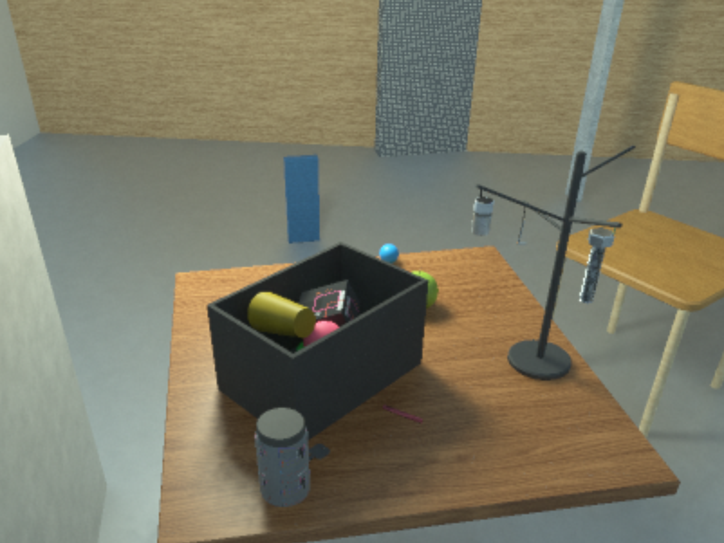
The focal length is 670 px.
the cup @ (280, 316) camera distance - 40.0 inches
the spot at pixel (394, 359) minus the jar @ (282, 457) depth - 10.8 inches
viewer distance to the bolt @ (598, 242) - 38.4 inches
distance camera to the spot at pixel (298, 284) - 46.0 inches
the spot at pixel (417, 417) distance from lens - 41.5 inches
